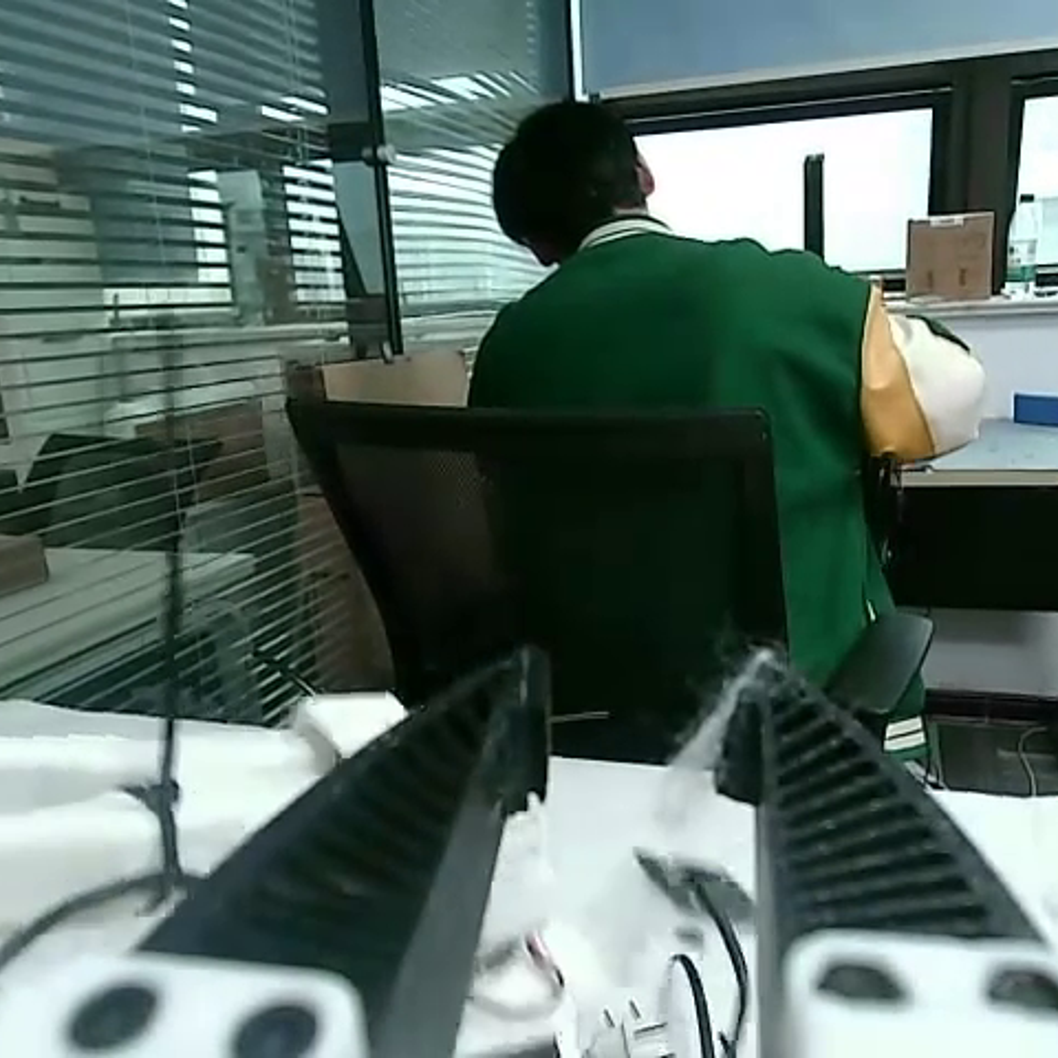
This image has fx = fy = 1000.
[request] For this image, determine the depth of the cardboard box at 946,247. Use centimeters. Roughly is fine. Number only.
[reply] 194
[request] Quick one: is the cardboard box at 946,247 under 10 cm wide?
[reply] No.
